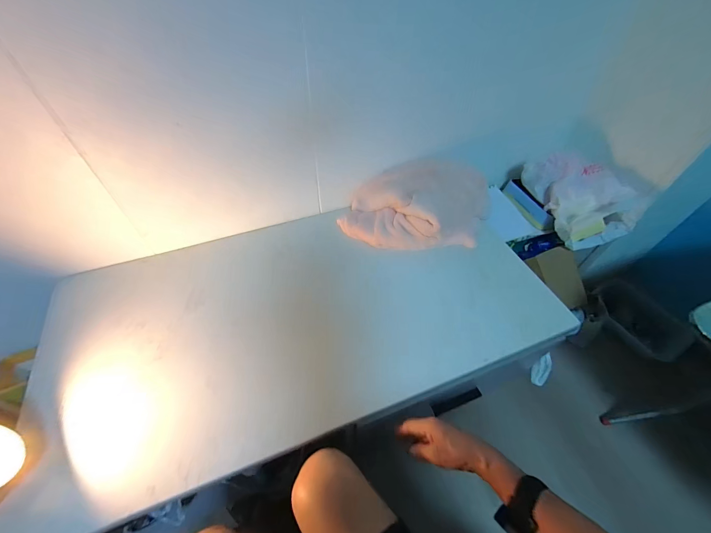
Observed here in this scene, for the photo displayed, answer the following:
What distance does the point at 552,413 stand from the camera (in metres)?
0.90

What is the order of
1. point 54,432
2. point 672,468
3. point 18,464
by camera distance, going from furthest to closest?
point 672,468
point 54,432
point 18,464

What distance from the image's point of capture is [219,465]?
1.517 ft

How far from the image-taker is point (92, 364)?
1.723ft

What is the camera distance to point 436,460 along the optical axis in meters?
0.45

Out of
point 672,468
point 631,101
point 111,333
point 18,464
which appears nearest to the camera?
point 18,464

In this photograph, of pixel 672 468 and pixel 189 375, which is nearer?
pixel 189 375

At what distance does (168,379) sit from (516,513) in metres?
0.56

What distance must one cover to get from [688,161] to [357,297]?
82.0cm

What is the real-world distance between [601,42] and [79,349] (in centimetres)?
122.4

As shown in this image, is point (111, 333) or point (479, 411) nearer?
point (111, 333)

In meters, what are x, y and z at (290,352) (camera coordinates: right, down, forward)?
(-0.125, 0.165, 0.589)

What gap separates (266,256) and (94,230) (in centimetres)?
49.1

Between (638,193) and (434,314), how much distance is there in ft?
2.05

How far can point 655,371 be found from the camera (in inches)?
39.48

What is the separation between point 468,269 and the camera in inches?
26.96

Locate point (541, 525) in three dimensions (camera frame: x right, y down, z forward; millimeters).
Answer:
(221, 307, 364)

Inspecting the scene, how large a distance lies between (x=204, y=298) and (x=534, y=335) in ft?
2.18

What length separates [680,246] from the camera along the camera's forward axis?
3.085 ft

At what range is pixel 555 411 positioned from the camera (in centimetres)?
90.8

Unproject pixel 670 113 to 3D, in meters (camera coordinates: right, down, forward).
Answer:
(0.705, -0.344, 0.687)

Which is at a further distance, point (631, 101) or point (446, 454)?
point (631, 101)

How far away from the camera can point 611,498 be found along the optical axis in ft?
2.71
